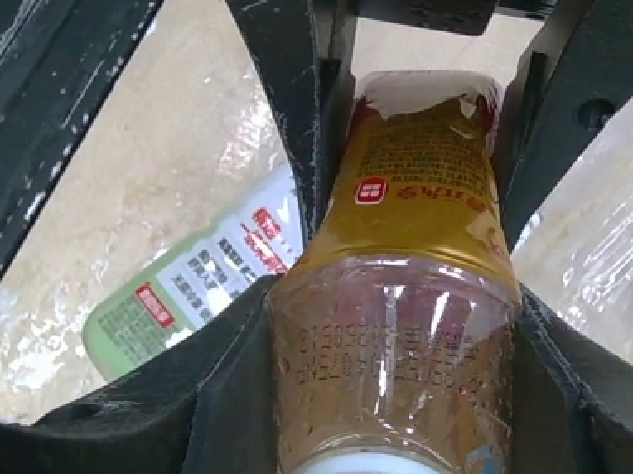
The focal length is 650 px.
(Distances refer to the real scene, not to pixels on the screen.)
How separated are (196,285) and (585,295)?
0.643ft

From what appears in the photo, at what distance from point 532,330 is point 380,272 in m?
0.03

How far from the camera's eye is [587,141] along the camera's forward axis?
0.468 ft

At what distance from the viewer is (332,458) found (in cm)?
10.5

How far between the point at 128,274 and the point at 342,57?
246mm

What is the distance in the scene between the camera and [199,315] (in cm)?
29.9

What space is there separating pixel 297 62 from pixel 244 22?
0.01 metres

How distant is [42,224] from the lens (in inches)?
15.16

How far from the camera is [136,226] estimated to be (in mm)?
385

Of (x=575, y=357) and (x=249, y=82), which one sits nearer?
(x=575, y=357)

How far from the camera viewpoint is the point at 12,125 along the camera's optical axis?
0.39 m

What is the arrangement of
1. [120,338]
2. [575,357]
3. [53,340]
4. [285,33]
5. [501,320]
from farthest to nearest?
[53,340], [120,338], [285,33], [501,320], [575,357]

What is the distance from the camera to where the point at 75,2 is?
0.40 meters

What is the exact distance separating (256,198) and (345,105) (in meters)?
0.14

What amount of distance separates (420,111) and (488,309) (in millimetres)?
66

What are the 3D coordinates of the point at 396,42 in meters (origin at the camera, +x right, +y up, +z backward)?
(0.051, 0.124, -0.407)

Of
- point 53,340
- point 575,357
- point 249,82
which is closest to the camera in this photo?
point 575,357

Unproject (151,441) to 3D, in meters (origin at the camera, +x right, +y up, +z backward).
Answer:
(-0.016, -0.020, -0.065)

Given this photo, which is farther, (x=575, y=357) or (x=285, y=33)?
(x=285, y=33)

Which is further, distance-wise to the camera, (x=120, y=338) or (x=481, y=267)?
(x=120, y=338)

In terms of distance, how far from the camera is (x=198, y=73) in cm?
40.2

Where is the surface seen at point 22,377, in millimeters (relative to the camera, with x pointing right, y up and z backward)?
(-156, -74, -370)

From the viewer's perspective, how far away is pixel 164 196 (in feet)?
1.27
